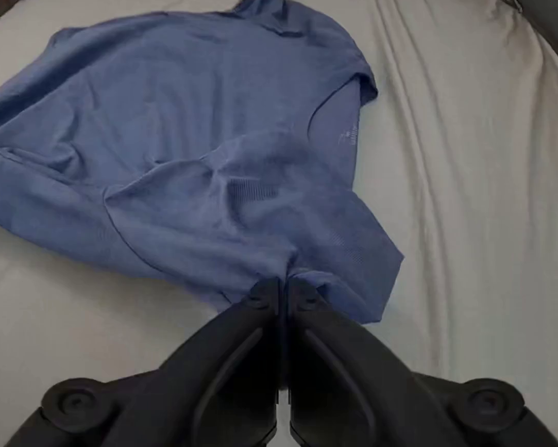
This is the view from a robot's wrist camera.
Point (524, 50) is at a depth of 0.402 meters.
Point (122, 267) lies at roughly 0.206 meters from the camera.
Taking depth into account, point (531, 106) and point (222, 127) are 0.470 meters apart.
